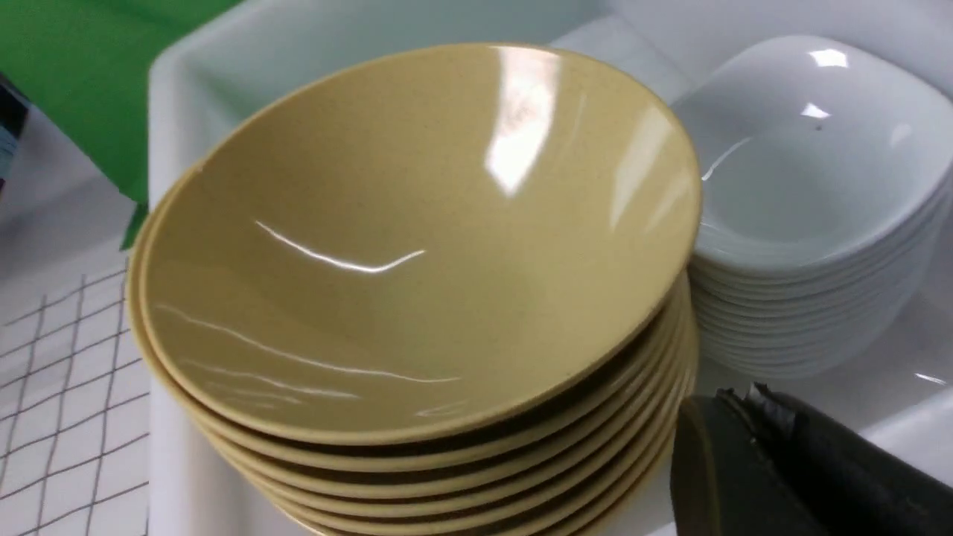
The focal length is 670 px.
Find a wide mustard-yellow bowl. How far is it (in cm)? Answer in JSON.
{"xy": [418, 245], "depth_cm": 34.8}
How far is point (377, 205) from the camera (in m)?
0.348
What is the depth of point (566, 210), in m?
0.310
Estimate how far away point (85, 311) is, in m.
0.622
